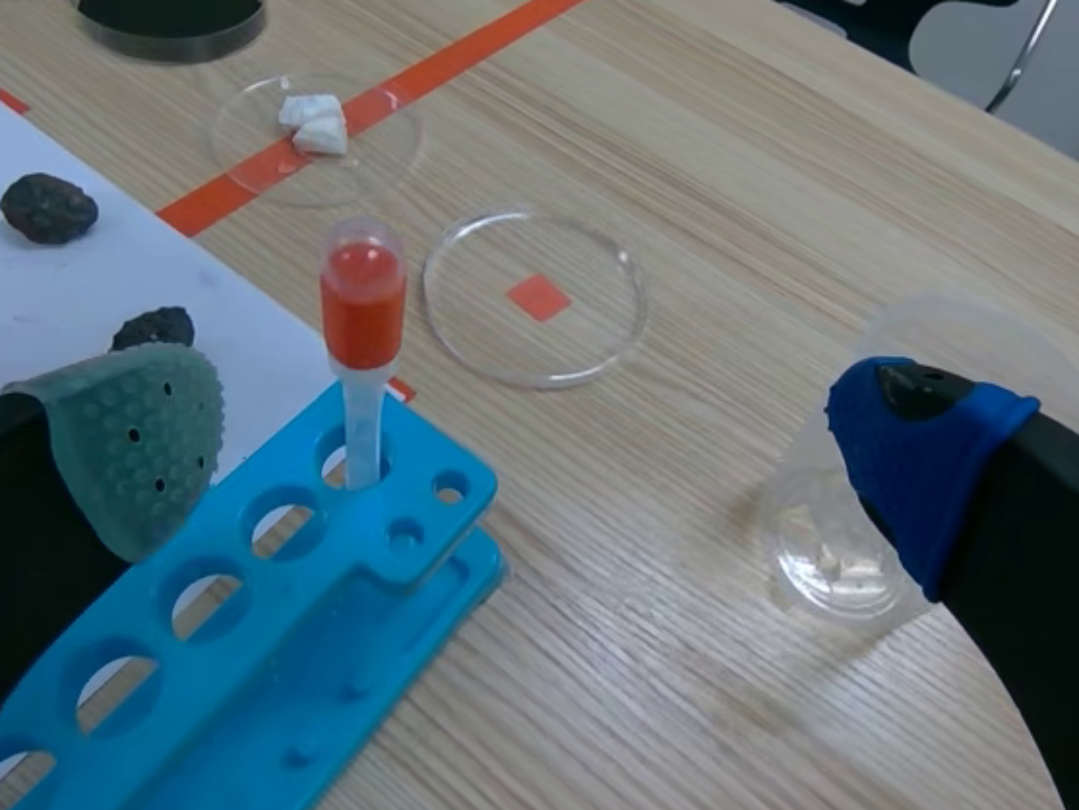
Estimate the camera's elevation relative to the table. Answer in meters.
The lens's height over the table is 0.244 meters.
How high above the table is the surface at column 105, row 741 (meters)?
Measured up from the table, the surface at column 105, row 741 is at 0.074 meters.
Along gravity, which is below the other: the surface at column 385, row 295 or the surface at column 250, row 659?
The one that's lower is the surface at column 250, row 659.
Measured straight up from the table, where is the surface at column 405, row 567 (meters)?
Measured up from the table, the surface at column 405, row 567 is at 0.072 meters.
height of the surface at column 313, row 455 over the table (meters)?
Relative to the table, the height of the surface at column 313, row 455 is 0.073 meters.
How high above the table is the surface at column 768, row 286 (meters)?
The surface at column 768, row 286 is 0.000 meters above the table.
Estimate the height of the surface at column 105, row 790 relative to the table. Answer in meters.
The surface at column 105, row 790 is 0.073 meters above the table.
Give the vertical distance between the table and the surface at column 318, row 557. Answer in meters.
Measured up from the table, the surface at column 318, row 557 is at 0.073 meters.
